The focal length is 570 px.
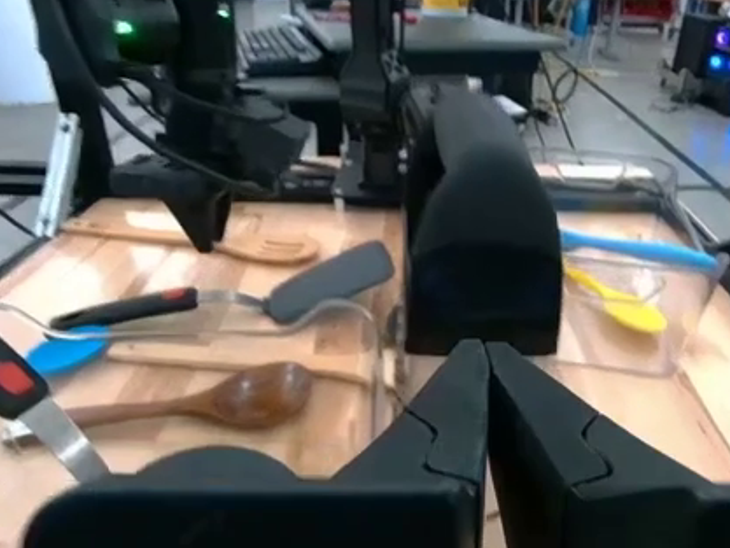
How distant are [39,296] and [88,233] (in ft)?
0.423

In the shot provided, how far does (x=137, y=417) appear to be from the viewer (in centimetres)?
42.0

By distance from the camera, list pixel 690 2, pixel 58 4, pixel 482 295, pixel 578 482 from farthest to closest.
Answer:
pixel 690 2, pixel 58 4, pixel 482 295, pixel 578 482

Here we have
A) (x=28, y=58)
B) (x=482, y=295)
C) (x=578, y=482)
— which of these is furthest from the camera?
(x=28, y=58)

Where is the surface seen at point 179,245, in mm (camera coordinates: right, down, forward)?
(-200, -31, 647)

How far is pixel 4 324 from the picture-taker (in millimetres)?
525

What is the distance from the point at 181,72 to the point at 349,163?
15.73 inches

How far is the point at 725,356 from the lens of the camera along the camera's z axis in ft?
1.491

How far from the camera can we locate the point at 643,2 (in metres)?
4.969

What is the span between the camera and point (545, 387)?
0.260 feet

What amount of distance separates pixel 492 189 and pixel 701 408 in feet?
1.105

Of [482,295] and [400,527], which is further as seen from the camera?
[482,295]

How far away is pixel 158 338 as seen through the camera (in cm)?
49.9

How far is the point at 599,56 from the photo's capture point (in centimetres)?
530.0

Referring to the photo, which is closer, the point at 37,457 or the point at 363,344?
the point at 37,457

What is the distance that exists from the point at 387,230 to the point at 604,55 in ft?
18.189

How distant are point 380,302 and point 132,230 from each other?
31.6cm

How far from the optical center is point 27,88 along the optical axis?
3913mm

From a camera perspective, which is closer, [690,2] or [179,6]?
[179,6]

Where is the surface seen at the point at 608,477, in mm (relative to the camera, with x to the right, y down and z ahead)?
(25, 21, 56)

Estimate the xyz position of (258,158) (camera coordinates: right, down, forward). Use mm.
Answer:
(-80, -88, 446)

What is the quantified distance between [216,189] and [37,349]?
0.644 feet

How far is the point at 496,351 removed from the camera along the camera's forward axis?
0.320 feet
